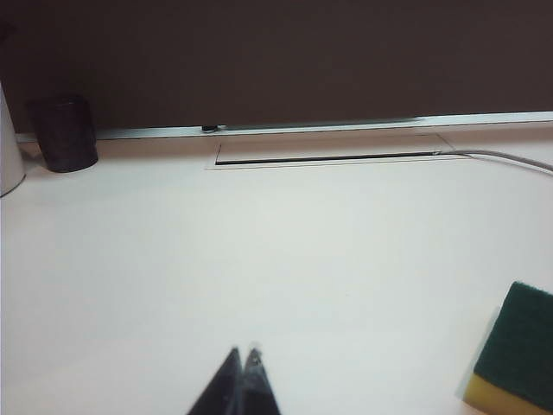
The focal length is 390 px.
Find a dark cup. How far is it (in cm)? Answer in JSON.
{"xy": [60, 118], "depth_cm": 53.4}
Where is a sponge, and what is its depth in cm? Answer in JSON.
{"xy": [511, 380], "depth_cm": 23.4}
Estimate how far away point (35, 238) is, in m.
0.403
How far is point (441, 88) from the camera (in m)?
0.619
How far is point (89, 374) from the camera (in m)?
0.256
